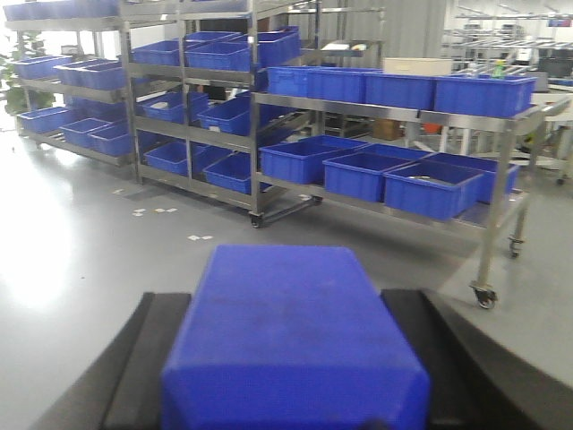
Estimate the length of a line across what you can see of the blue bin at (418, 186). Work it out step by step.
Physical size ≈ 38.3 cm
Endpoints: (385, 180), (476, 198)
Size in pixels = √((476 - 385)² + (198 - 180)²) = 93 px
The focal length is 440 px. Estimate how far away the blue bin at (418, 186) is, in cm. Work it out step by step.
Depth = focal length · physical size / size in pixels = 440 · 38.3 / 93 = 181.2 cm
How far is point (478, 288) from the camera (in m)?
1.805
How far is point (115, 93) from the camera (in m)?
3.281
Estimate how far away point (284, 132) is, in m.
2.781
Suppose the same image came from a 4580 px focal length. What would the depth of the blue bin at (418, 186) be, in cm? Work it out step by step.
Depth = focal length · physical size / size in pixels = 4580 · 38.3 / 93 = 1886.2 cm
